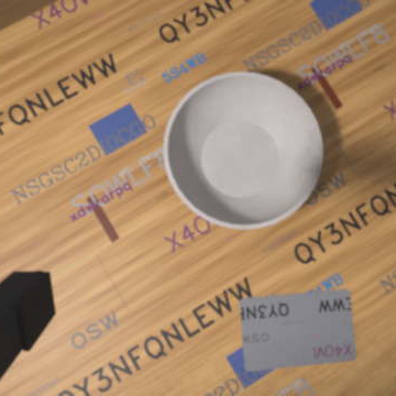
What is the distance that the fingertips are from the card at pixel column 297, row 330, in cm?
23.3

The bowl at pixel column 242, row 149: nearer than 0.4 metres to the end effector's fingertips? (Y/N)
Y

